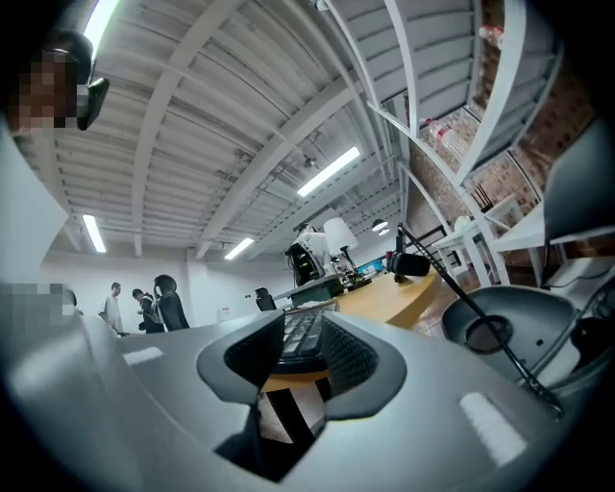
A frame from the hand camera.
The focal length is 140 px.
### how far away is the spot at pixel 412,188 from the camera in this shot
It's 3.02 metres away.

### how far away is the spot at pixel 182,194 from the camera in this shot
It's 2.07 metres away.

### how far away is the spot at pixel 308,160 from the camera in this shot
It's 1.91 metres away.

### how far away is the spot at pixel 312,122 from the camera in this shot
It's 1.55 metres away.

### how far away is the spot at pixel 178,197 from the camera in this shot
It's 2.08 metres away.

